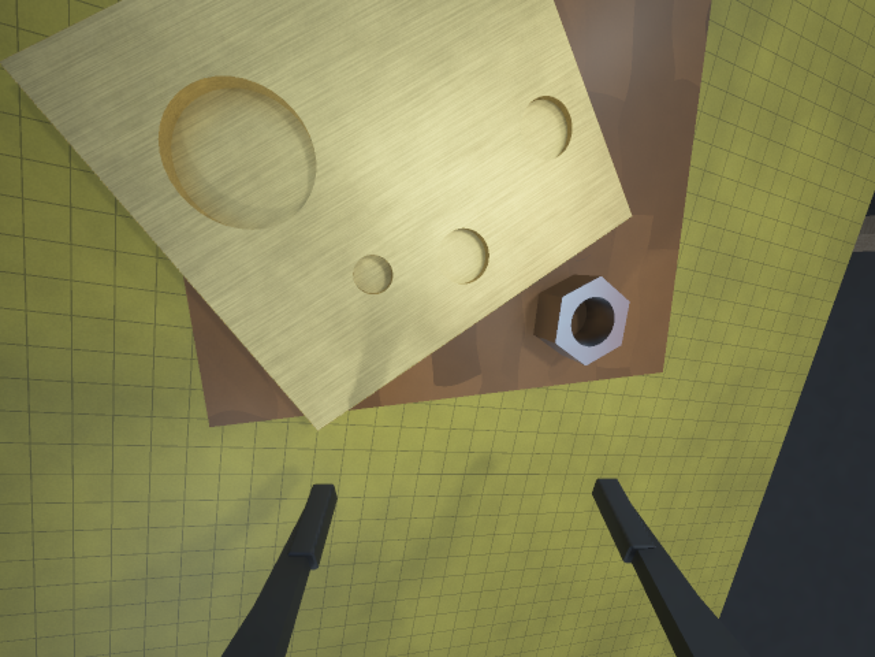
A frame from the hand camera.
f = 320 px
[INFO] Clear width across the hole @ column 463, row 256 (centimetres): 2.4
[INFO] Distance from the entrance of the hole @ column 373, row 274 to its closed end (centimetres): 0.7
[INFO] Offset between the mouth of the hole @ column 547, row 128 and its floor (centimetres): 0.3
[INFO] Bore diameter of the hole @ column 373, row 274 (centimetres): 1.6
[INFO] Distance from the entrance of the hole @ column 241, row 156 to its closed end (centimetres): 0.8
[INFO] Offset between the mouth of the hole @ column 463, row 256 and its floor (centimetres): 0.5
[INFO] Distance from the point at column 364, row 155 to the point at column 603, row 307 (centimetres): 13.2
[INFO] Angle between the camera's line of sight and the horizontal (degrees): 72
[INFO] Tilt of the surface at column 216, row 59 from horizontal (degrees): 0
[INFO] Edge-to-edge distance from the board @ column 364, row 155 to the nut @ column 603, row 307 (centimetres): 1.1
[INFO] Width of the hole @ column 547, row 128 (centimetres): 2.5
